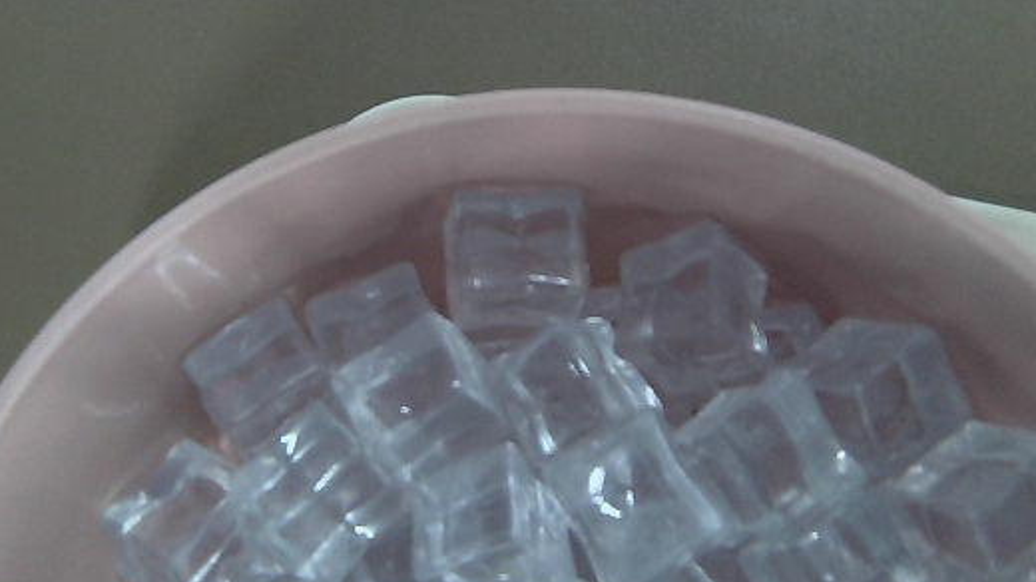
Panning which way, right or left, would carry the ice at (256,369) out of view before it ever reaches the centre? Right.
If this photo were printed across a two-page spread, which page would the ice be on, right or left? Left.
